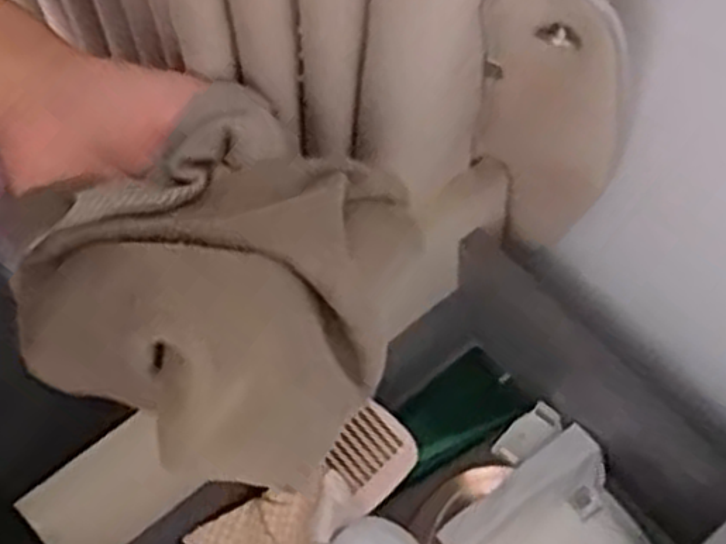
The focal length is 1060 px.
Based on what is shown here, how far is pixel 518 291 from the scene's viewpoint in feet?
2.172

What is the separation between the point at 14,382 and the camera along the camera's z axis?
54.7 cm

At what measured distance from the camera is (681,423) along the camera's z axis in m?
0.610

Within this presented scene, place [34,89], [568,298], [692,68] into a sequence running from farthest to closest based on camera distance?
1. [568,298]
2. [692,68]
3. [34,89]

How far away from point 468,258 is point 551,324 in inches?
2.61

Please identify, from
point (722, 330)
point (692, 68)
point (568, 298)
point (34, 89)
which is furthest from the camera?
point (568, 298)

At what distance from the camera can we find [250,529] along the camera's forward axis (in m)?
0.629

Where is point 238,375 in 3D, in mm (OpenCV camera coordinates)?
(-37, 31, 321)

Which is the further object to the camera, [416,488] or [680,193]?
[416,488]

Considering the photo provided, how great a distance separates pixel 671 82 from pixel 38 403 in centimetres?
36.2

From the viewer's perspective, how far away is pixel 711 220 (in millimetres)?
559

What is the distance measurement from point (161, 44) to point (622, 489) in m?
0.399

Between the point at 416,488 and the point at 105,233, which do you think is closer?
the point at 105,233

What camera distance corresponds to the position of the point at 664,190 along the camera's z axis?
0.572m

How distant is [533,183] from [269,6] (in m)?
0.290

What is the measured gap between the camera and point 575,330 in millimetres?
645

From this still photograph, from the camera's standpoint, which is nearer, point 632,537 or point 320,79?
point 320,79

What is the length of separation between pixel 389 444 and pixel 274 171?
0.292 m

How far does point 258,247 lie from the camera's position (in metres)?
0.349

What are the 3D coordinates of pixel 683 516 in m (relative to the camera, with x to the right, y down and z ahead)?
(0.189, 0.145, 0.626)

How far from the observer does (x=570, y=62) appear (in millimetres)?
452

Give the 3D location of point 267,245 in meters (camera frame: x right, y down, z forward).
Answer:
(-0.031, -0.009, 0.349)

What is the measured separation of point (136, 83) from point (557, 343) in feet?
1.140
